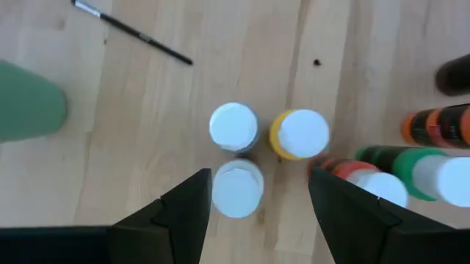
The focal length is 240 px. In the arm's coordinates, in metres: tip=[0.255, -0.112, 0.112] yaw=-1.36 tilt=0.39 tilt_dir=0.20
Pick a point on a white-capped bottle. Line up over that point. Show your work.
White-capped bottle: pixel (238, 188)
Going straight down, the gripper lands at: (255, 170)
Gap right in the picture: about -0.009 m
Gap up in the picture: about -0.009 m
Picture right, in the arm's axes = (cos(yaw), sin(yaw)) = (cos(-1.36), sin(-1.36)) = (0.209, -0.978)
Picture up, in the arm's axes = (-sin(yaw), cos(yaw)) = (0.978, 0.209)
Move = gap right * picture right + gap up * picture up = -0.009 * (0.209, -0.978) + (-0.009) * (0.978, 0.209) = (-0.011, 0.007) m
Target = tip + move = (0.255, -0.112) + (-0.011, 0.007) = (0.244, -0.105) m
Distance to move = sqrt((-0.011)^2 + 0.007^2) = 0.013 m
Lined up to begin with (within 0.02 m)? 0.013 < 0.02, so yes
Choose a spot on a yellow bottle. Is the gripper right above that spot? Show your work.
Yellow bottle: pixel (299, 135)
Going straight down, the gripper lands at: (255, 170)
Gap right in the picture: about 0.024 m
Gap up in the picture: about 0.019 m
Picture right, in the arm's axes = (cos(yaw), sin(yaw)) = (cos(-1.36), sin(-1.36)) = (0.209, -0.978)
Picture up, in the arm's axes = (-sin(yaw), cos(yaw)) = (0.978, 0.209)
Move = gap right * picture right + gap up * picture up = 0.024 * (0.209, -0.978) + 0.019 * (0.978, 0.209) = (0.024, -0.020) m
Target = tip + move = (0.255, -0.112) + (0.024, -0.020) = (0.279, -0.132) m
Distance to move = sqrt(0.024^2 + (-0.020)^2) = 0.031 m
Lined up (within 0.02 m)? 0.031 >= 0.02, so no
